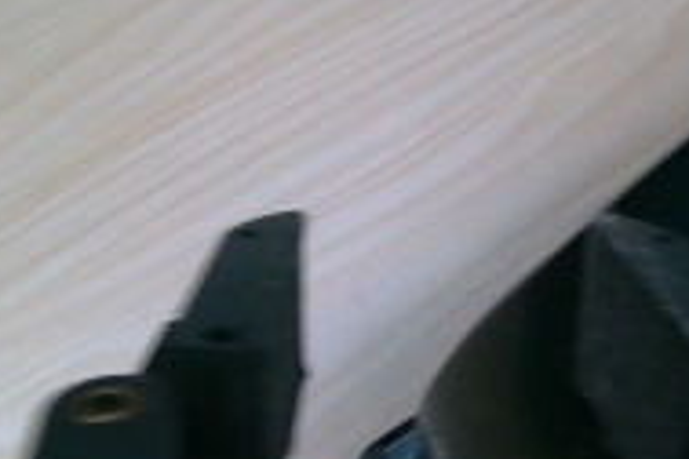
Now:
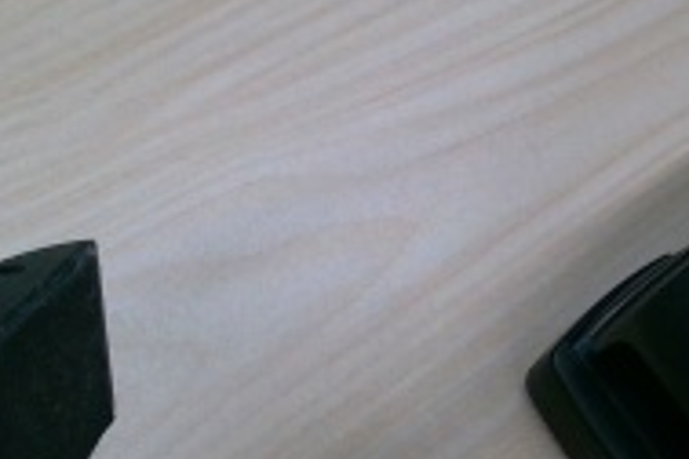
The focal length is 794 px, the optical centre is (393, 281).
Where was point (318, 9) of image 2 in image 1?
[152, 188]
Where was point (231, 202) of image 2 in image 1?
[64, 383]
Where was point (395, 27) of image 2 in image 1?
[224, 197]
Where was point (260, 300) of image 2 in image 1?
out of view
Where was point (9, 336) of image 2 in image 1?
on the gripper
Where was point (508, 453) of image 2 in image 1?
out of view
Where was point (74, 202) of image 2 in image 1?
out of view
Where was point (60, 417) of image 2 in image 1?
on the gripper
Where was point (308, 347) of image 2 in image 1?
out of view
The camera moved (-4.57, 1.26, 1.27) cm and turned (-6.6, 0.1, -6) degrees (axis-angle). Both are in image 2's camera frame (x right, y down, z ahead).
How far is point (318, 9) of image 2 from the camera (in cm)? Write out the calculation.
Same point in image 1: (152, 188)
Lens distortion: small
With the camera's turn undone = (152, 188) rotated by (6.6, -0.1, 6) degrees = (161, 68)
Parallax in x = 161 - 318 = -157 px
Pixels from centre = 161 - 393 = -232 px
Depth = (focal length * move right - pixels from centre * move ahead) / parallax = (794 * (-4.57) - (-232) * 1.27) / (-157) = (-3628.58 - (-294.64)) / (-157) = -3333.94 / (-157) = 21.2 cm
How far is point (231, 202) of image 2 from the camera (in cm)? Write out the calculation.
Same point in image 1: (64, 383)
Lens distortion: small
With the camera's turn undone = (64, 383) rotated by (6.6, -0.1, 6) degrees = (60, 256)
Parallax in x = 60 - 231 = -171 px
Pixels from centre = 60 - 393 = -333 px
Depth = (focal length * move right - pixels from centre * move ahead) / parallax = (794 * (-4.57) - (-333) * 1.27) / (-171) = (-3628.58 - (-422.91)) / (-171) = -3205.67 / (-171) = 18.7 cm
